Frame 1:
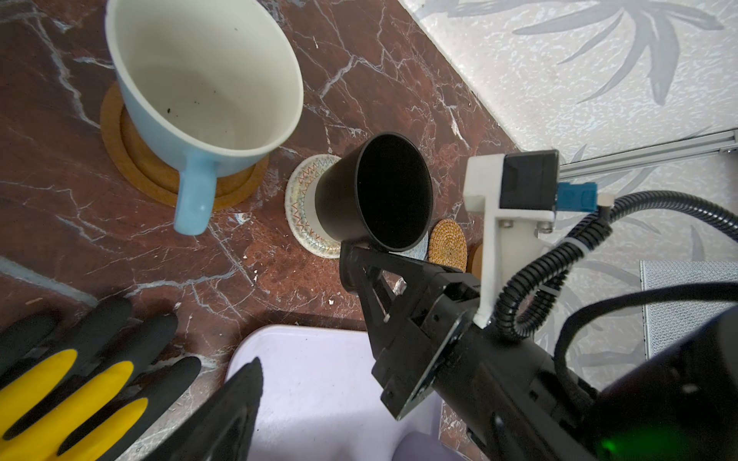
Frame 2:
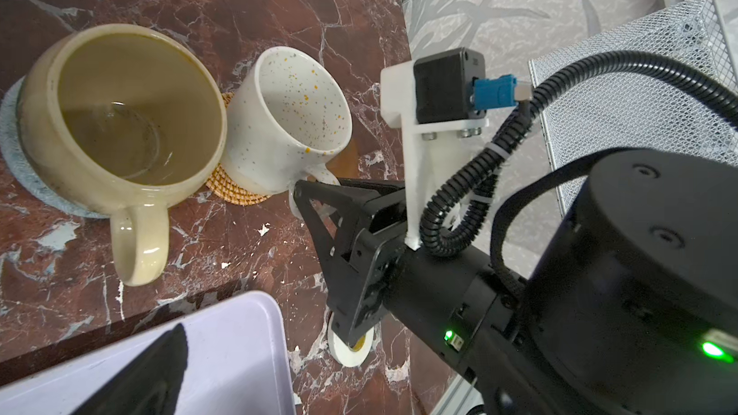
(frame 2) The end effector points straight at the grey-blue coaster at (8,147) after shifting 19.3 cm left and 1.7 cm up.
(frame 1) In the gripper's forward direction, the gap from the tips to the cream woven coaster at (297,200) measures 18.4 cm.
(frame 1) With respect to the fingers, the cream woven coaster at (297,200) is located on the left.
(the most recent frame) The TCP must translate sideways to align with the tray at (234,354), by 8.1 cm left.
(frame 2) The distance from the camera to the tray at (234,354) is 26.7 cm.
